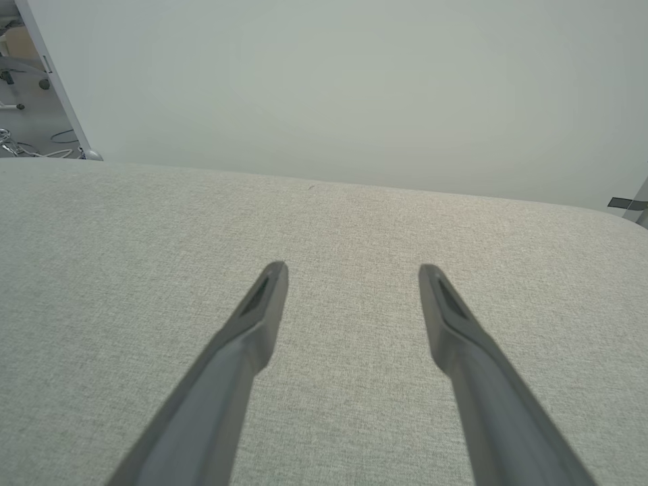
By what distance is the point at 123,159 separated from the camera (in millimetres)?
815

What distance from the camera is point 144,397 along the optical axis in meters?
0.22

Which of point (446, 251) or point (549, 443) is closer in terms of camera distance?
point (549, 443)

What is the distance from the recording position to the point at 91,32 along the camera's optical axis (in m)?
0.63

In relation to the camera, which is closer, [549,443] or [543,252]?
[549,443]

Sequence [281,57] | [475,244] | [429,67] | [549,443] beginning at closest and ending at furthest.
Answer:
[549,443], [475,244], [429,67], [281,57]

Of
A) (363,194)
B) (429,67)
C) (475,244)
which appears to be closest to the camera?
(475,244)

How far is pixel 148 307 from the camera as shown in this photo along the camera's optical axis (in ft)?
0.88

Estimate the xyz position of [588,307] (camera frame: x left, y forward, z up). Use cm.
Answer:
(-23.2, 27.3, -5.7)

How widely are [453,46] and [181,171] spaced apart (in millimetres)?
449

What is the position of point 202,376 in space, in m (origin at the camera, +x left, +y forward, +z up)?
(0.025, 0.069, -0.027)

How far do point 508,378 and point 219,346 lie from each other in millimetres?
63

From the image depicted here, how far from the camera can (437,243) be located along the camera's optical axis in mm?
340

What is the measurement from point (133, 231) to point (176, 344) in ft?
0.53

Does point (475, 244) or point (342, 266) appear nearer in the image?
point (342, 266)

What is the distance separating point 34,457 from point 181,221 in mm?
227

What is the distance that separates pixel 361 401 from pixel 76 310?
234 mm

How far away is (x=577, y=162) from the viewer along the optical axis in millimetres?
543

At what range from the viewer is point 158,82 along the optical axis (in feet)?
2.15

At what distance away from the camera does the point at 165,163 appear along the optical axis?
30.93 inches

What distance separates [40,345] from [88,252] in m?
0.10

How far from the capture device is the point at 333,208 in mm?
392

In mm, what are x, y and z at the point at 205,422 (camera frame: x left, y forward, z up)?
(22, 61, -33)
